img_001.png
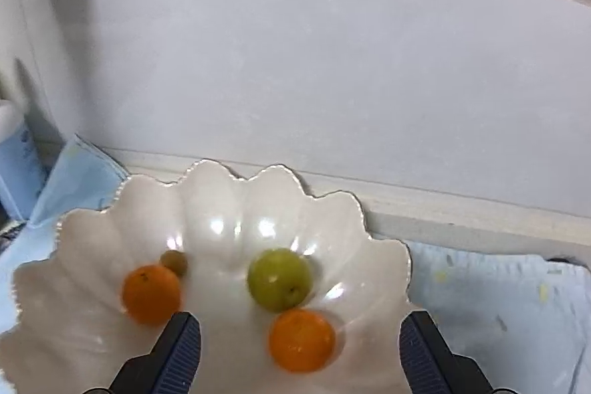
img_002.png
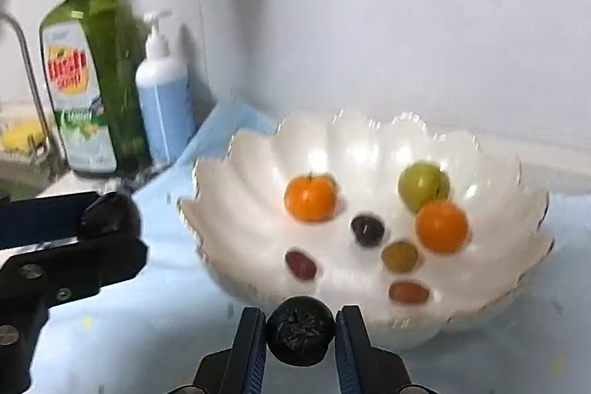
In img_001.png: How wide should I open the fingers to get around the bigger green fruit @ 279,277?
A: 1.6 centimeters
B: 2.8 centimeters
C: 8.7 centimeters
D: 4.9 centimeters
D
